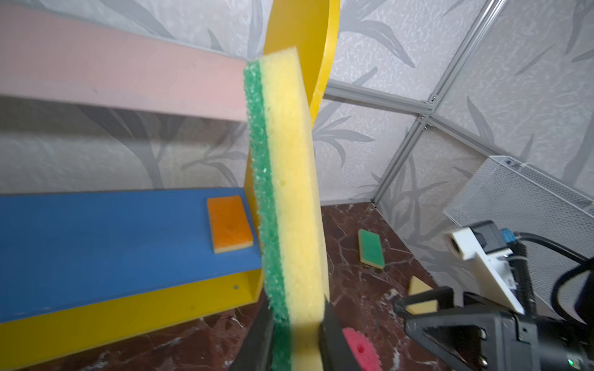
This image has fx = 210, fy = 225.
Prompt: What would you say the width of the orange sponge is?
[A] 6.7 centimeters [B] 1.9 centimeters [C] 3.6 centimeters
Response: A

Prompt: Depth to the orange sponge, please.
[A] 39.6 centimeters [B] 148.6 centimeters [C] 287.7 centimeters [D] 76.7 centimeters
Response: A

